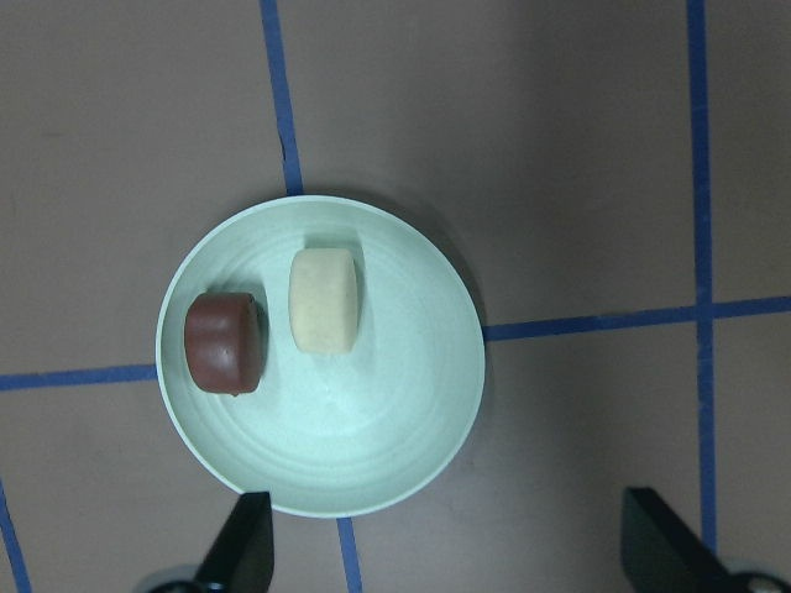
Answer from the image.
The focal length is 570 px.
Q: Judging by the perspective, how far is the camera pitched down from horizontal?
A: 79°.
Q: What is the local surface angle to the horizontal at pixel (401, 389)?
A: 1°.
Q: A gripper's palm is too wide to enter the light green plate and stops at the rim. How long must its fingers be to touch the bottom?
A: 2.3 cm.
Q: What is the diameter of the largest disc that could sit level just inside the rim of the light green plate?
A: 19.3 cm.
